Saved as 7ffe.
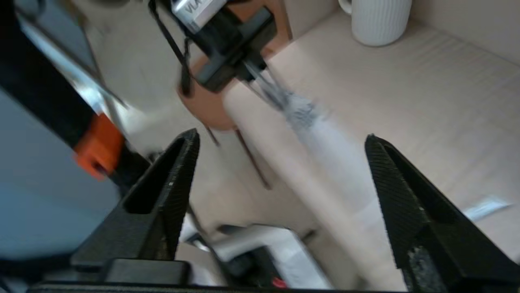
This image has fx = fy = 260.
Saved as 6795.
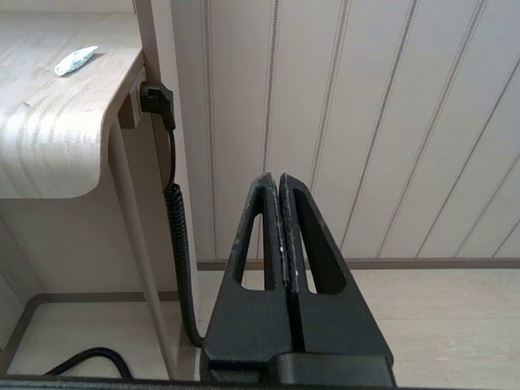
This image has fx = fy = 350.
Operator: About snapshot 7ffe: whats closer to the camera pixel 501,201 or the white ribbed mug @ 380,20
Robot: Pixel 501,201
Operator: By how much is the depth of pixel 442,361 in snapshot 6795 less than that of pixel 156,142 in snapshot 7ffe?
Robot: 75.9cm
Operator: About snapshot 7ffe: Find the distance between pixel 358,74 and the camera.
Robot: ~44.0cm
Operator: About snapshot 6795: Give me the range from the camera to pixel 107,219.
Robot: ~72.9cm
